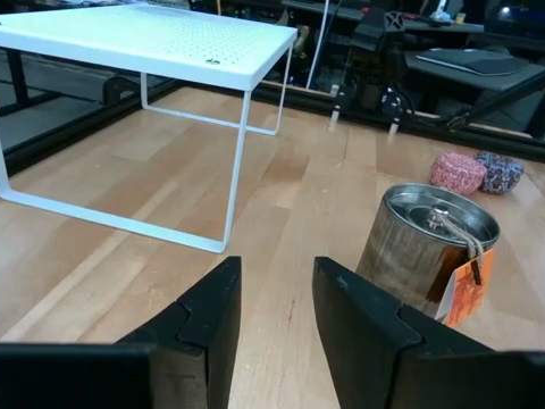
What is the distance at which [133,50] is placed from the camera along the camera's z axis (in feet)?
0.835

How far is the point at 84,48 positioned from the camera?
0.252 metres

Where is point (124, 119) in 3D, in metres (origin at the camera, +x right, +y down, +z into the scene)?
(-0.227, -0.129, 0.545)

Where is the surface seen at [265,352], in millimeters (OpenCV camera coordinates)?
(-5, 100, 247)

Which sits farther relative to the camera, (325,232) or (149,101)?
(149,101)

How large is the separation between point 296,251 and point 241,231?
0.189 ft

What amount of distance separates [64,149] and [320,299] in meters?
0.444

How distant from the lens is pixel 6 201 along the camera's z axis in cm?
33.0

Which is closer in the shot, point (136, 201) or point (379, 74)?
point (136, 201)

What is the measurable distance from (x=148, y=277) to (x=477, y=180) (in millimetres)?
429

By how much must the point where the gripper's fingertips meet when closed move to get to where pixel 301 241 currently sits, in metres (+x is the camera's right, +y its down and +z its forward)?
(0.027, 0.016, 0.253)

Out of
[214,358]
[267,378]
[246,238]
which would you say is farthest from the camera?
[246,238]

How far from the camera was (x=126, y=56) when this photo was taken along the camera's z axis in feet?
0.816

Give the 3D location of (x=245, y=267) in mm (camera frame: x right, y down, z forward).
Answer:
(-24, 54, 316)

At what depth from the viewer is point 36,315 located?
23.5 centimetres

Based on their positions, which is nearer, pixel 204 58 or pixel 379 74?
pixel 204 58

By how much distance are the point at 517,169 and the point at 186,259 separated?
1.506 feet

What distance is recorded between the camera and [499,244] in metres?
0.422

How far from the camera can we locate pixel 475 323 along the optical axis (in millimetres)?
310

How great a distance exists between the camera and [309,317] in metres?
0.282

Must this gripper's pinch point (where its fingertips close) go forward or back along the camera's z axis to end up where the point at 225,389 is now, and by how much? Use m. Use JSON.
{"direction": "back", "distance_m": 0.032}

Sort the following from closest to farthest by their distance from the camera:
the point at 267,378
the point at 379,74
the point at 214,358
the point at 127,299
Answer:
1. the point at 214,358
2. the point at 267,378
3. the point at 127,299
4. the point at 379,74

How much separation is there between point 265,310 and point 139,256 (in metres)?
0.116

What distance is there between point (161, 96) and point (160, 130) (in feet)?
0.533

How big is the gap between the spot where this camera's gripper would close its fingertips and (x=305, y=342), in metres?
0.171

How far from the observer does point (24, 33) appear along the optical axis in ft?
0.838

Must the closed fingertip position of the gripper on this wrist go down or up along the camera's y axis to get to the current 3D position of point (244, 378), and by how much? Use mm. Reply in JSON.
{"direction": "down", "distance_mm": 89}
